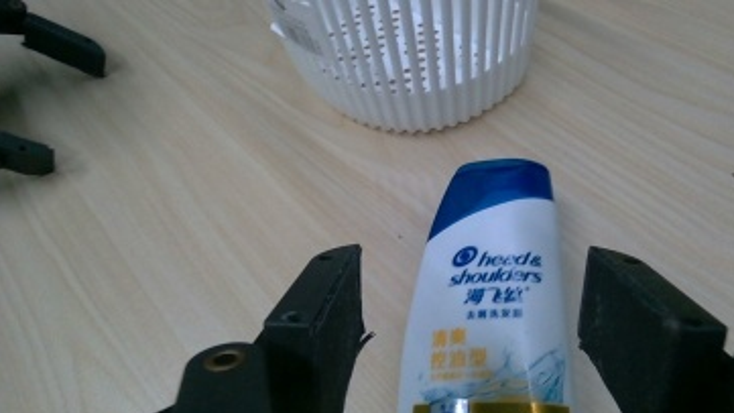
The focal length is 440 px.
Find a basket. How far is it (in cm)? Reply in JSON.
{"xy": [411, 64], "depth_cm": 19.4}
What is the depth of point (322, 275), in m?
0.086
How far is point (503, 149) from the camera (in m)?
0.228
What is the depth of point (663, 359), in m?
0.071
